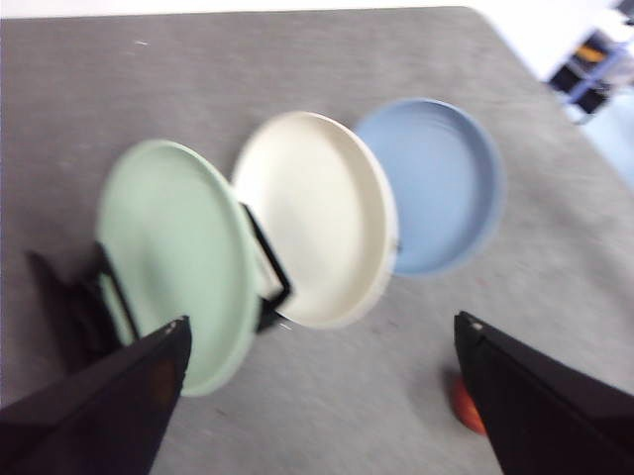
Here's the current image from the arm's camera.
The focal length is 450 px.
If air were blown at the blue plate near (439,158) from the outside inward toward the photo's middle, which way would the blue plate near (439,158) be pushed, left or right? Answer in JSON.
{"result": "left"}

If arms enter from the left and right edges of the photo and the nearer arm always does the grasp, should the right arm take the blue plate near (439,158)? Answer in JSON.
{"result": "yes"}

